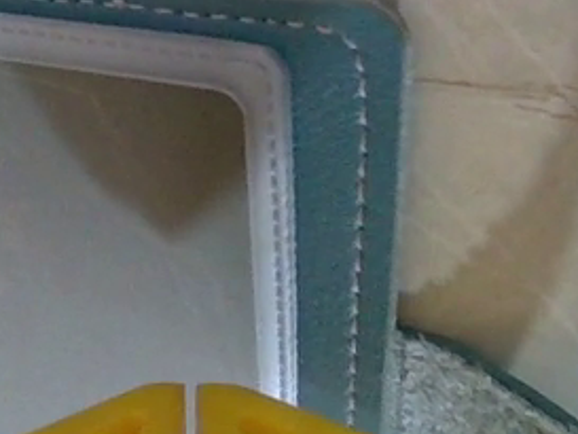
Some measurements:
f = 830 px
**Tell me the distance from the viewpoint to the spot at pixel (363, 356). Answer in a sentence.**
The camera is separated from the spot at pixel (363, 356) by 3.7 inches.

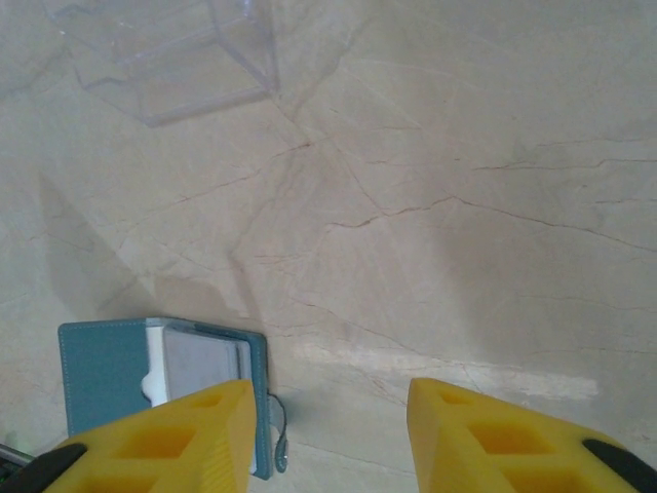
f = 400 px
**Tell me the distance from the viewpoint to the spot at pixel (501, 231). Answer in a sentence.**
The camera is separated from the spot at pixel (501, 231) by 7.3 inches.

